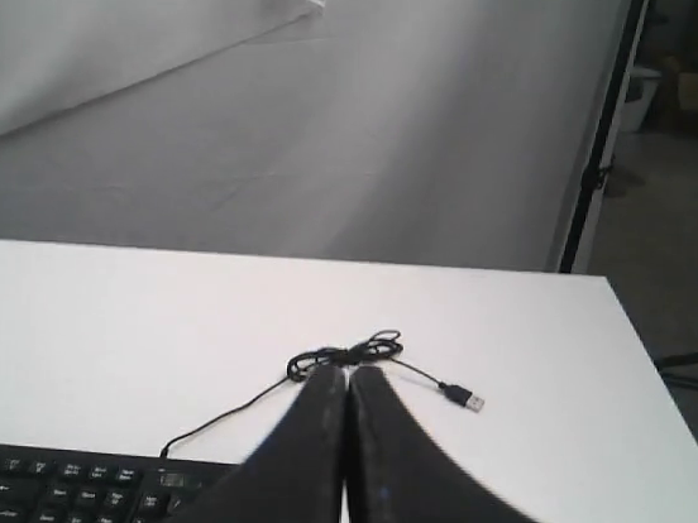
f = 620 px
### need the TCP aimed at the keyboard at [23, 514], camera frame up or down?
down

### How far should the end effector advance along its axis to be level with the keyboard? Report lengths in centimetres.
22.8

### Looking at the image, is the keyboard situated on the gripper's left or right?
left

